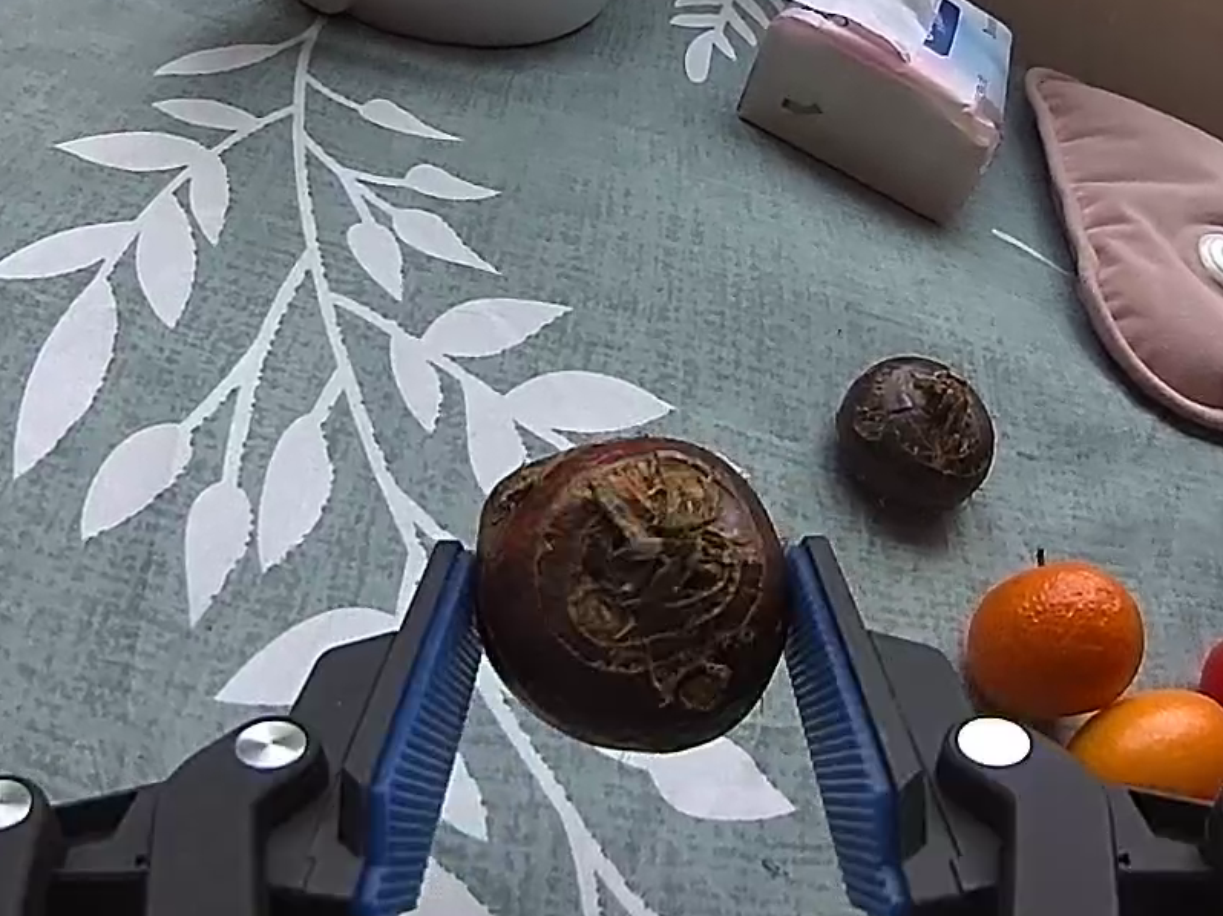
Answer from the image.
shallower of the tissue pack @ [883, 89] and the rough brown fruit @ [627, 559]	rough brown fruit
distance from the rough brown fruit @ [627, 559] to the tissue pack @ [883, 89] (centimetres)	25
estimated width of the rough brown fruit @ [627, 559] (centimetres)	4
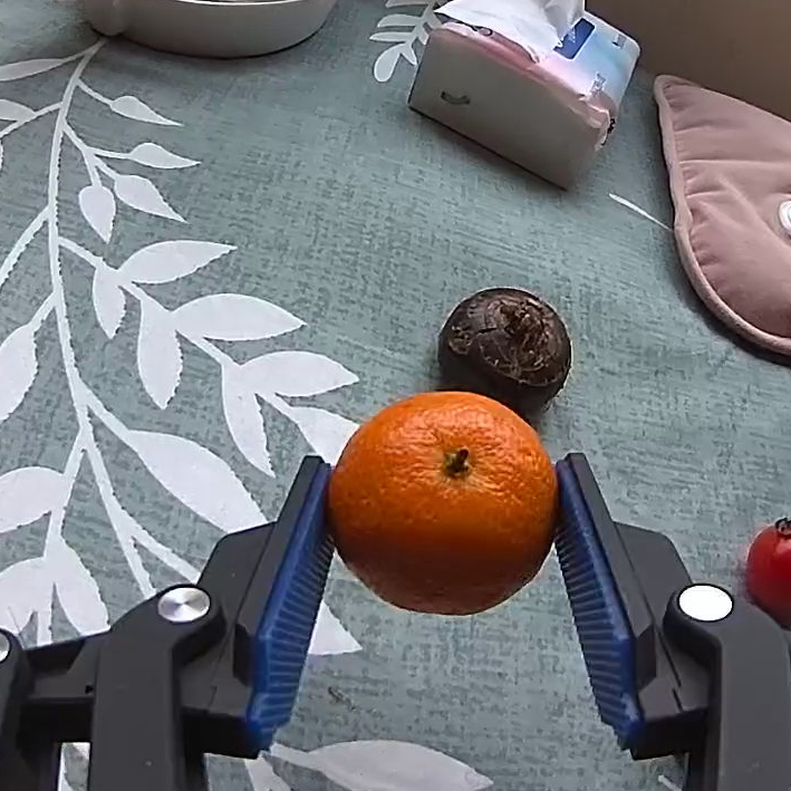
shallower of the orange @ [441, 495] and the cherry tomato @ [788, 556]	orange
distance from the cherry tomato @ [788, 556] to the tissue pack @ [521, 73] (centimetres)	23
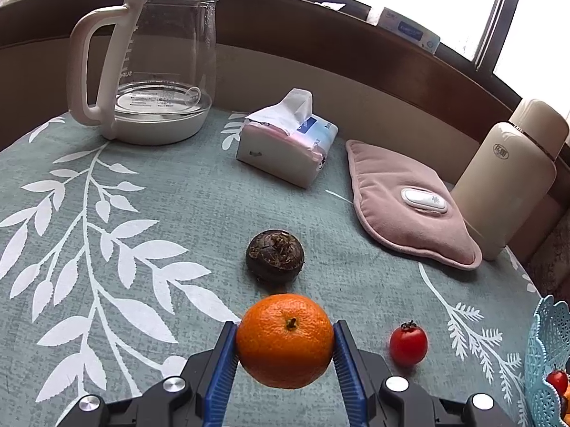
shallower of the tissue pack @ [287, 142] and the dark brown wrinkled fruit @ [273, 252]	dark brown wrinkled fruit
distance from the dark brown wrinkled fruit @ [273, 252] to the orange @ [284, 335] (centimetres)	11
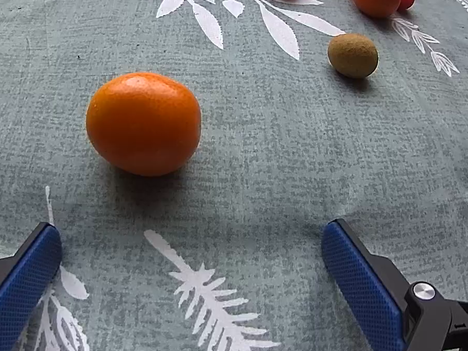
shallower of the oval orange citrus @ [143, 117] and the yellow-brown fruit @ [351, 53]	oval orange citrus
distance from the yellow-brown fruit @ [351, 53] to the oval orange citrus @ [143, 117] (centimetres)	11
